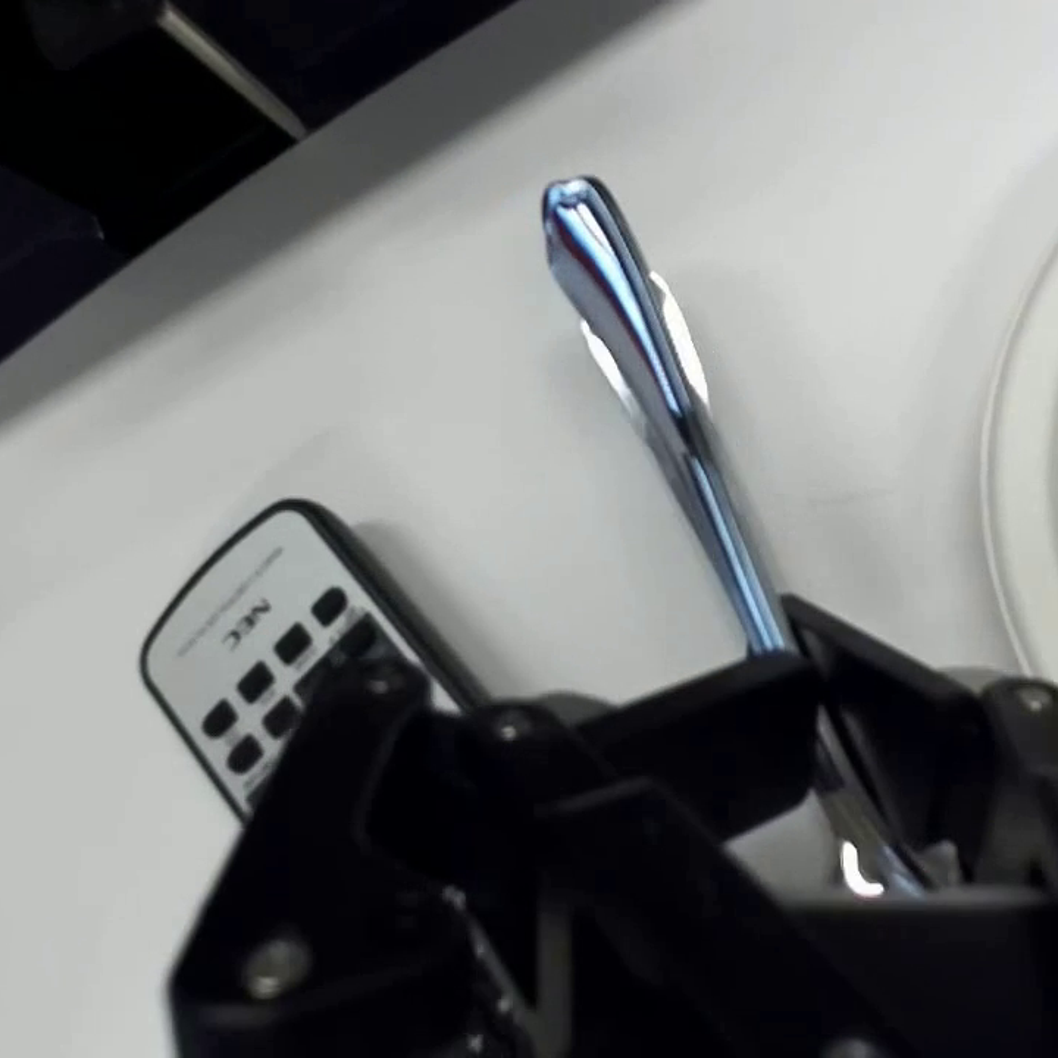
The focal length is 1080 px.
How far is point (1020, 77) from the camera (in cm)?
19.7
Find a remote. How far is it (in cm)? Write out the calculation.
Location: (287, 612)
Endpoints: (188, 745), (398, 588)
Apparent size = sqrt((398 - 188)^2 + (745 - 588)^2) = 262 px
Actual size: about 5.1 cm
Distance from the camera = focal length * actual size / apparent size = 1080 * 5.1 / 262 = 21.0 cm
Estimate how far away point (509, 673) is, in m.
0.211
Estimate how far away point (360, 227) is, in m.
0.235
